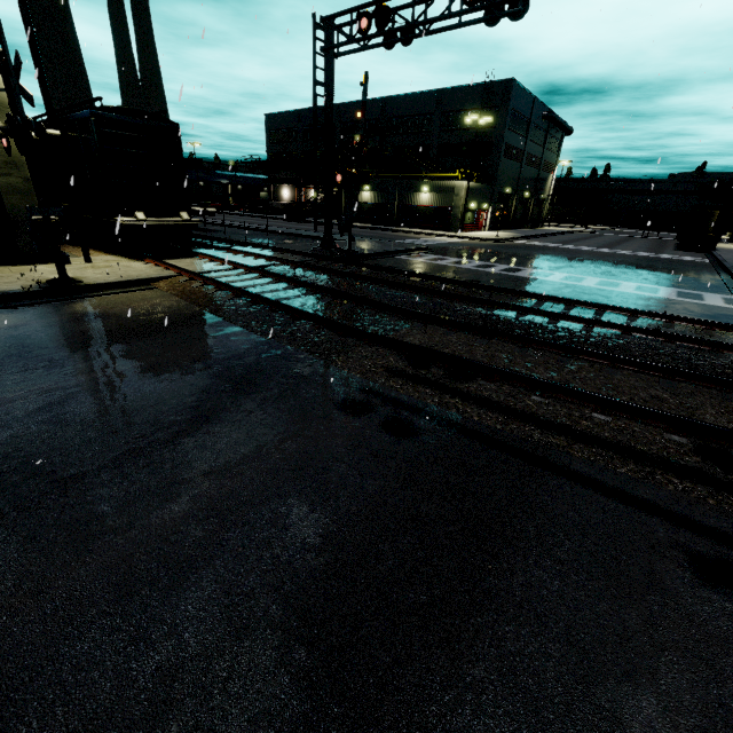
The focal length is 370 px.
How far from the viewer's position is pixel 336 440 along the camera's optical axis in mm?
4602

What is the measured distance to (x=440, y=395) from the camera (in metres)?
5.71

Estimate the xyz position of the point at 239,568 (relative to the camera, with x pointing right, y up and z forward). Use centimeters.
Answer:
(-102, -163, 296)

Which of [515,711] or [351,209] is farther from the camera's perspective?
[351,209]

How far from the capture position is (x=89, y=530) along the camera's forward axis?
321cm

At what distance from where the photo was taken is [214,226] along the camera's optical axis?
36.8 meters

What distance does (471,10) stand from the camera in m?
11.3

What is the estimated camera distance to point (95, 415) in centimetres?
485

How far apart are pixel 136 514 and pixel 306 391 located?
9.21 ft

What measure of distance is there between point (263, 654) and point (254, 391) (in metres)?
3.74

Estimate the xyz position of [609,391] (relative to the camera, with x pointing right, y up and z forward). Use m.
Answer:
(3.92, -0.40, 5.90)

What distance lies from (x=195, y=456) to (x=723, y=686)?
15.6 ft

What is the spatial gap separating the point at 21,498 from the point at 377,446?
3.60 metres

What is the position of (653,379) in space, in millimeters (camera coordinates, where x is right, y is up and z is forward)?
(4963, -228, 6340)

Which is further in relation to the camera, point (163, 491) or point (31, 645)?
point (163, 491)

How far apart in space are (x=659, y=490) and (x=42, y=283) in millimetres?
14076

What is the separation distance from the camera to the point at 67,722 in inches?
81.0

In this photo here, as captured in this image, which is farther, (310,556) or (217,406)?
(217,406)

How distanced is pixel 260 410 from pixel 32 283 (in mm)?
9550

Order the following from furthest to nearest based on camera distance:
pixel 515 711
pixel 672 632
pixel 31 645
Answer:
1. pixel 672 632
2. pixel 31 645
3. pixel 515 711

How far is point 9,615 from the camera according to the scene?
255cm

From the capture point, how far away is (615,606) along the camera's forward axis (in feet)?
9.26

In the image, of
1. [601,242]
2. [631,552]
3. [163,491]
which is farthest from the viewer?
[601,242]
